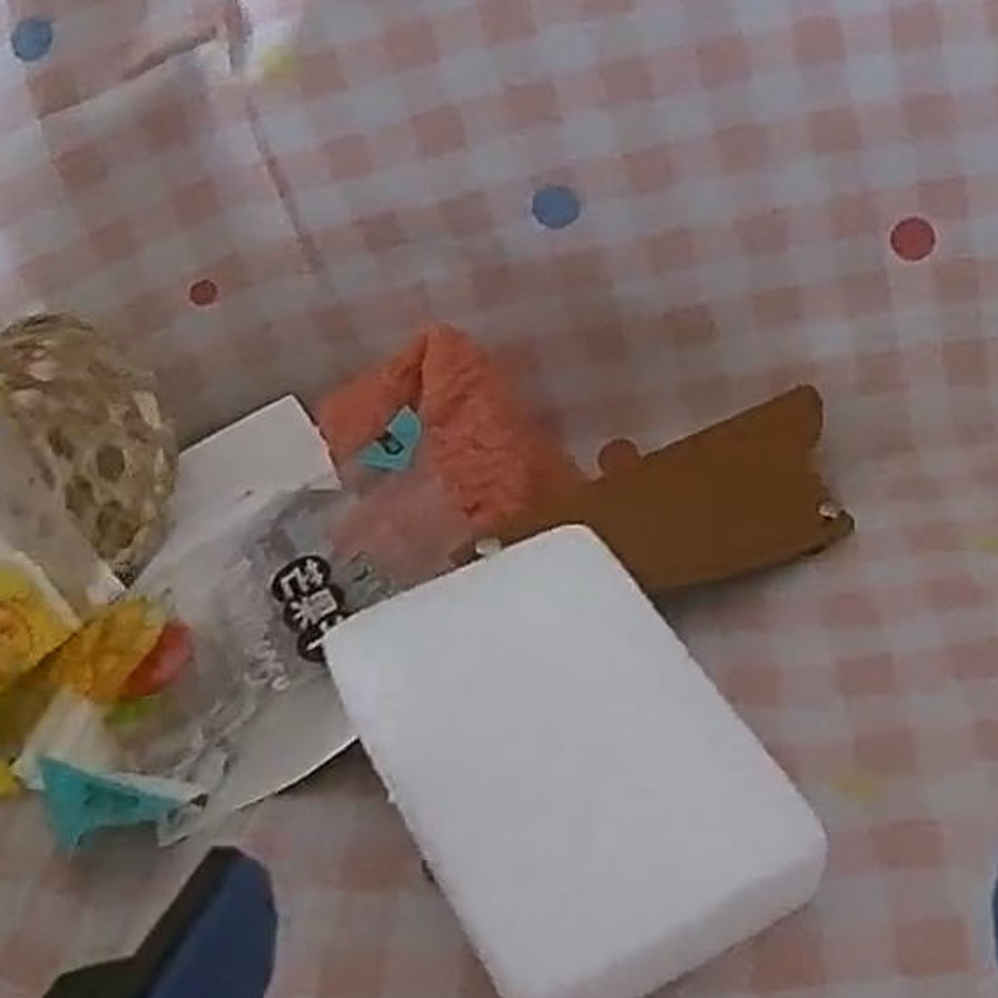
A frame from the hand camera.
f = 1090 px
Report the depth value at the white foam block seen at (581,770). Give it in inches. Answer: about 9 in
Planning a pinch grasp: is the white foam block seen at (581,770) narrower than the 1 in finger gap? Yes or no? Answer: no
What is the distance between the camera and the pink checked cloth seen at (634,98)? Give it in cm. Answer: about 31 cm
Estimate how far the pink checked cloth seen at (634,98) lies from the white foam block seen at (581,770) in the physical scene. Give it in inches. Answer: about 8 in
